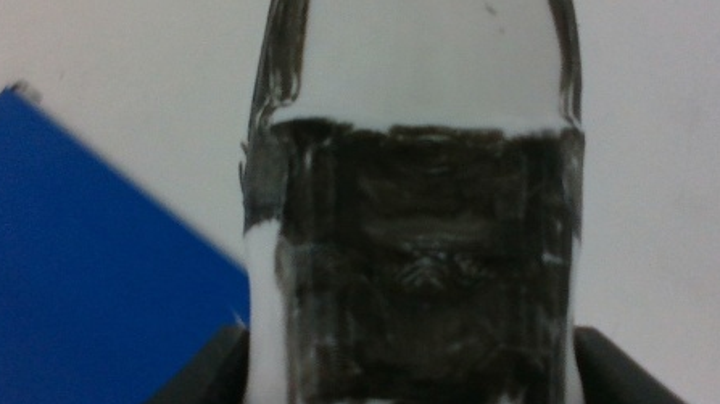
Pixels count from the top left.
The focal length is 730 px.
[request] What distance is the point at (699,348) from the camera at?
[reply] I'd estimate 27.5 centimeters.
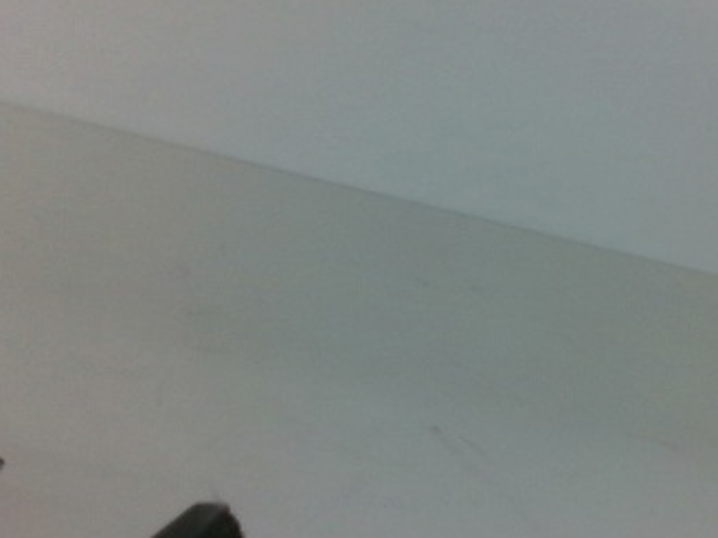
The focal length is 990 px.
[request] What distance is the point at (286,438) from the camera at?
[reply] I'd estimate 44.4 centimeters.
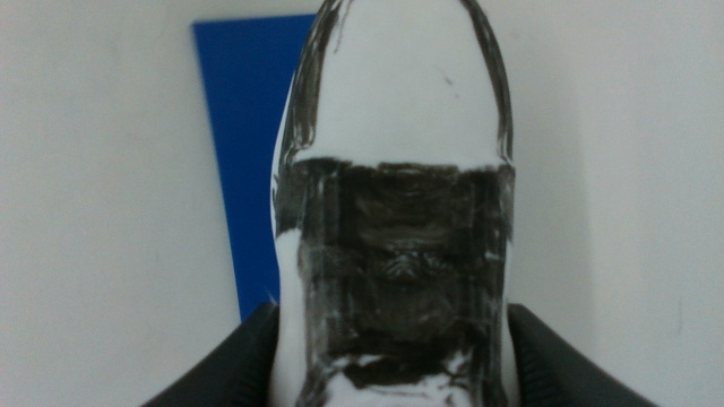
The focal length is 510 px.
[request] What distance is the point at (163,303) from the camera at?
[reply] I'd estimate 16.8 centimeters.
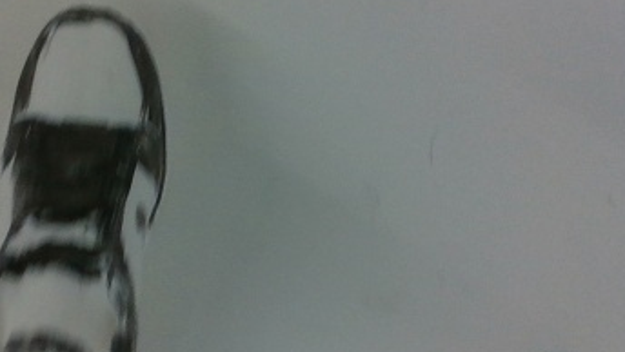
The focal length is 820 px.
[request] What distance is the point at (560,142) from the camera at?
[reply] I'd estimate 32.9 centimeters.
